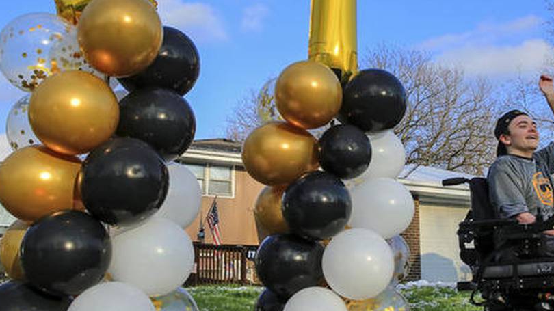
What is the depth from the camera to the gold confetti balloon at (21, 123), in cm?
341.8
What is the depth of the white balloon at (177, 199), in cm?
358.0
